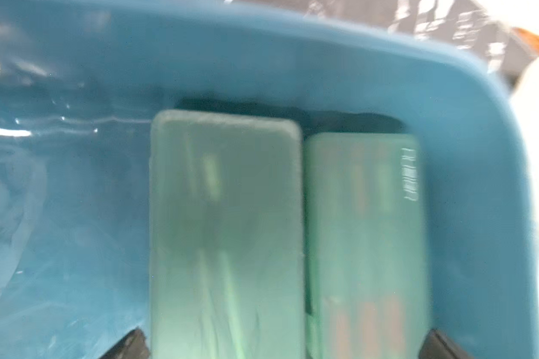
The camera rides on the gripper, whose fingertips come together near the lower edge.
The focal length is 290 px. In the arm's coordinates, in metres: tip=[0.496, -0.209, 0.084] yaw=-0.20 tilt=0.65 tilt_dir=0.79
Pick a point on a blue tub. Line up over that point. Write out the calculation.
Blue tub: at (476, 199)
Where the gripper would land: (258, 309)
Error right in the picture ≈ 0.098 m
Error up in the picture ≈ 0.044 m
Picture right, in the arm's axes = (cos(yaw), sin(yaw)) = (cos(-0.20), sin(-0.20)) = (0.980, -0.199)
Picture up, in the arm's axes = (-sin(yaw), cos(yaw)) = (0.199, 0.980)
Move = error right × picture right + error up × picture up = 0.098 × (0.980, -0.199) + 0.044 × (0.199, 0.980) = (0.105, 0.024) m
Target = tip + move = (0.496, -0.209) + (0.105, 0.024) = (0.601, -0.185) m
Length of the move = √(0.105² + 0.024²) = 0.108 m
Lined up before the move (within 0.02 m)? 0.108 ≥ 0.02, so no
